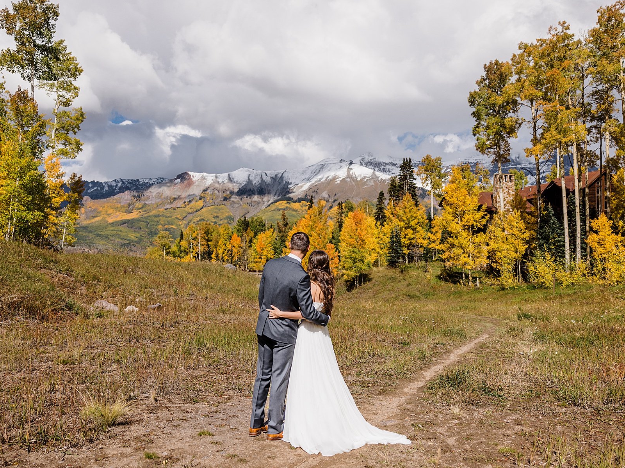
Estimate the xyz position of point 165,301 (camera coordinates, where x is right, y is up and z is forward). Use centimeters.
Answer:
(-786, -363, 1932)

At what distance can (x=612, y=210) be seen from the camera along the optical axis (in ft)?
117

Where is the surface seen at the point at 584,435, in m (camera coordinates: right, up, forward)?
(3.91, -2.91, 5.09)

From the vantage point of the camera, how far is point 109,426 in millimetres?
5279

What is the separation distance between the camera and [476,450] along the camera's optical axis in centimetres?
474

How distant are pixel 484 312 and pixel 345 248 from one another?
992 inches

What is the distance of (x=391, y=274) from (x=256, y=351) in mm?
38318

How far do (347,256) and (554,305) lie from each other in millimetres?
26836

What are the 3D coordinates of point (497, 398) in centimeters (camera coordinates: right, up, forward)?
(359, -319, 689)

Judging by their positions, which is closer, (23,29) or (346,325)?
(346,325)

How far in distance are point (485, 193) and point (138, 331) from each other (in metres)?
53.3

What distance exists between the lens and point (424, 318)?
1869 centimetres

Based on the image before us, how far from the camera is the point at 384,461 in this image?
14.5 ft

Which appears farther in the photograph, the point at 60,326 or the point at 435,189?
the point at 435,189

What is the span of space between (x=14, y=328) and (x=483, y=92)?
122ft

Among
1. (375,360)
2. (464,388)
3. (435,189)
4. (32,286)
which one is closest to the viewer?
(464,388)

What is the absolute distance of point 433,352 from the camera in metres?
11.5

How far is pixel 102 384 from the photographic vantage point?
685 centimetres

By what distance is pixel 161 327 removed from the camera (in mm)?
13405

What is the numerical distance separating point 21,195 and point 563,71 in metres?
38.9

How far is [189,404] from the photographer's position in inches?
254

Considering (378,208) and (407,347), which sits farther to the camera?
(378,208)

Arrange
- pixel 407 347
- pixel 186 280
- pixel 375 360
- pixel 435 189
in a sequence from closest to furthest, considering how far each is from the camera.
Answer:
pixel 375 360 < pixel 407 347 < pixel 186 280 < pixel 435 189
